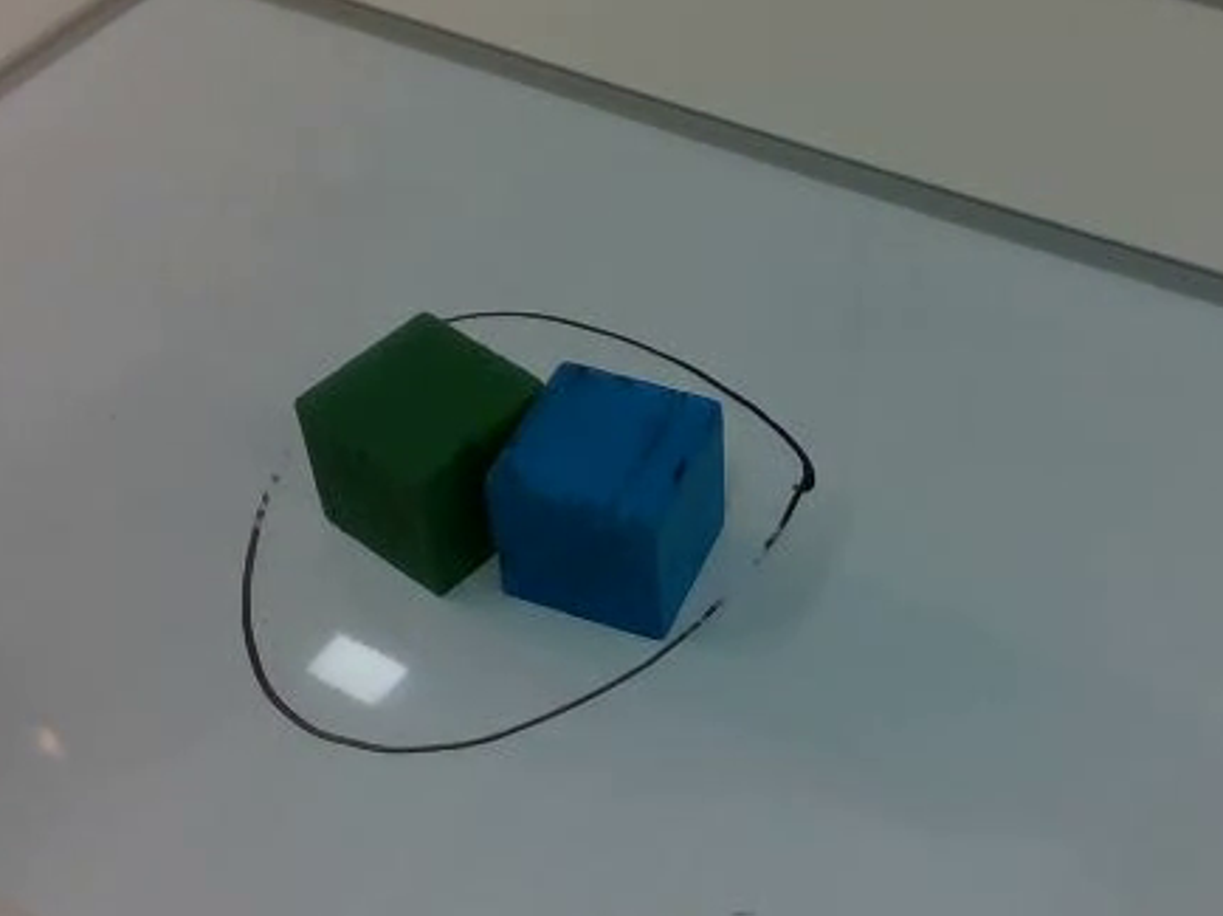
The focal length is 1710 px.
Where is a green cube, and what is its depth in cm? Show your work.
Location: (418, 446)
Endpoints: (354, 536), (481, 347)
Size in pixels = sqrt((481 - 354)^2 + (536 - 347)^2) = 228 px
True size ≈ 6.5 cm
Depth = focal length * true size / size in pixels = 1710 * 6.5 / 228 = 48.8 cm
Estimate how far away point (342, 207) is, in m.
0.601
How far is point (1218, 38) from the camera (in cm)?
67.2
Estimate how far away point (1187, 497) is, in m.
0.510
